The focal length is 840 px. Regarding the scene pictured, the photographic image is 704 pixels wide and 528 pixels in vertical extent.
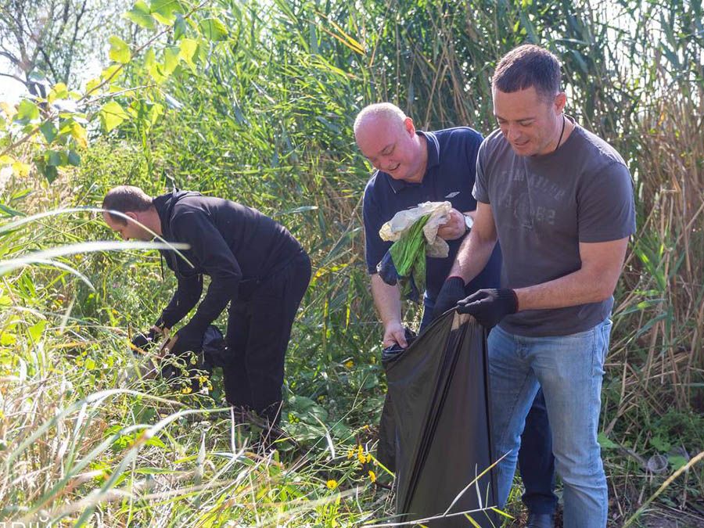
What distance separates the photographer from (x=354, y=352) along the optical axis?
4.66m

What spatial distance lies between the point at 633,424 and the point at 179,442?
218 cm

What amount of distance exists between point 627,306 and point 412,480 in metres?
1.99

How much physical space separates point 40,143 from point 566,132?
1.97 meters

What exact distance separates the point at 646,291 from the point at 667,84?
1029 mm

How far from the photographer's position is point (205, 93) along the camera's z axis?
17.5 ft

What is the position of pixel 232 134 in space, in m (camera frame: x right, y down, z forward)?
(-0.73, -0.79, 5.22)

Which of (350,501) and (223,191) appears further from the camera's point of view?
(223,191)

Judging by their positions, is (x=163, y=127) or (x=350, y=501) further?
(x=163, y=127)

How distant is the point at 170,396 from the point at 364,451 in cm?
82

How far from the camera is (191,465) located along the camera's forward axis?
2.69m

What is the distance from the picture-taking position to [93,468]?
2.27 meters

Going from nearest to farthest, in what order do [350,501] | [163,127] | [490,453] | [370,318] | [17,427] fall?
1. [17,427]
2. [490,453]
3. [350,501]
4. [370,318]
5. [163,127]

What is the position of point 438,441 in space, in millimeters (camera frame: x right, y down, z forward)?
(262, 537, 2539)

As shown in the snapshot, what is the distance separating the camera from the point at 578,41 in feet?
13.1

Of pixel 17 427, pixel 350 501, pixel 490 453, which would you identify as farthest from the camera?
pixel 350 501

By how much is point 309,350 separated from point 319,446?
3.12ft

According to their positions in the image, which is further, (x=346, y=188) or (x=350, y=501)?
(x=346, y=188)

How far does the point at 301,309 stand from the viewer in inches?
197

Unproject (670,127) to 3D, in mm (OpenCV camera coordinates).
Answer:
(1548, -665, 4021)

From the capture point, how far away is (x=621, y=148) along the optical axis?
13.5ft

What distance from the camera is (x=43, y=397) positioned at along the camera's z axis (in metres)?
2.17

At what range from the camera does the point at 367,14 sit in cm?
467
